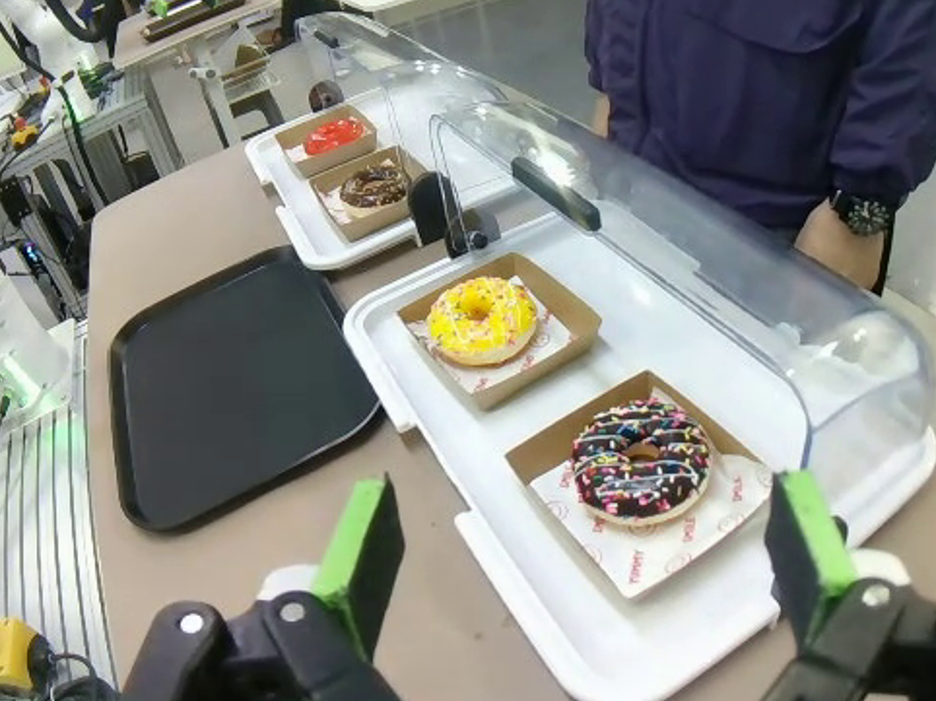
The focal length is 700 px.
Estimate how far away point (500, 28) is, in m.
3.693
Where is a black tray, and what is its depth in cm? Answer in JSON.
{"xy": [237, 379], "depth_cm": 62.4}
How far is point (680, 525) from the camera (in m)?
0.435
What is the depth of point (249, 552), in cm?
46.5
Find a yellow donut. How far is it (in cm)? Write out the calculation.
Location: (484, 321)
Edges: (428, 322), (536, 322)
Apparent span = 536 - 428 = 108 px
True span ≈ 9.4 cm
Distance = focal length × true span / apparent span = 700 × 9.4 / 108 = 60.9 cm
